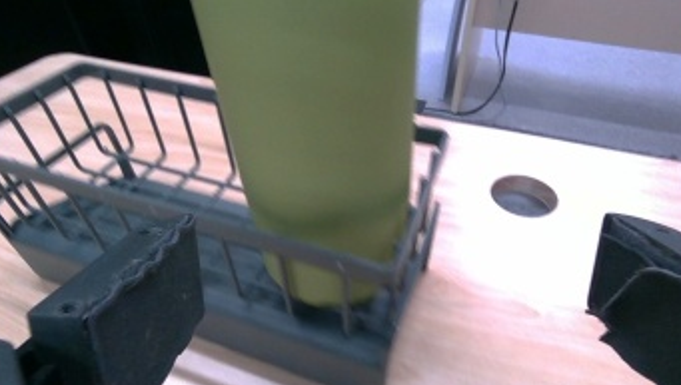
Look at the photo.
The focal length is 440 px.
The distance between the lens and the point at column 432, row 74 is 1.794 meters.
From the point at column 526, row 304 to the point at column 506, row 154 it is 0.151 meters.
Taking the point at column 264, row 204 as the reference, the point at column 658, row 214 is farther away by 0.136 meters.
